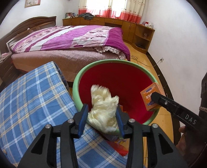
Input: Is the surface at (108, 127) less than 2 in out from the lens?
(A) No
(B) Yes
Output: A
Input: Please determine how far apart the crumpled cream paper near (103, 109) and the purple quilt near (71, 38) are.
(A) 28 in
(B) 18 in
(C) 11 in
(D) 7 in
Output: A
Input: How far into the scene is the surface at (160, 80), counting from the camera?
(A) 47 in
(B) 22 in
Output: A
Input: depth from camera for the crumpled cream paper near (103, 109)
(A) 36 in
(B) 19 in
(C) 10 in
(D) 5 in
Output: D
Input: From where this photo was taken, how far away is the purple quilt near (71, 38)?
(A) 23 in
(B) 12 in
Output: A
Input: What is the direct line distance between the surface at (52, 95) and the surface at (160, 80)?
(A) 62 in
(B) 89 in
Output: A
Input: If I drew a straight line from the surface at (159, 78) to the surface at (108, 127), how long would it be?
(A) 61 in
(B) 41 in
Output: A
